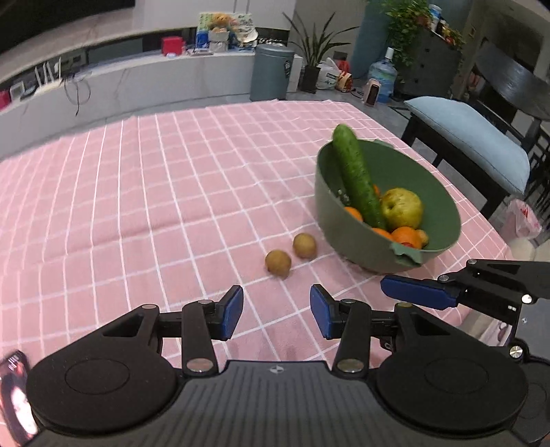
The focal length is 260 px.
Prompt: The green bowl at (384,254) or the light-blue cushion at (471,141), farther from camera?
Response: the light-blue cushion

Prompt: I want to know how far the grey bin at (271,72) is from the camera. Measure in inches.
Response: ~53.2 in

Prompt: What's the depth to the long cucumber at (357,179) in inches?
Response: ~11.3 in

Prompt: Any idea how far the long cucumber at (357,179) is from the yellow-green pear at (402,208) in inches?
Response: ~2.7 in

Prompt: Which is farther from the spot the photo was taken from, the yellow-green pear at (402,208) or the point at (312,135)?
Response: the point at (312,135)

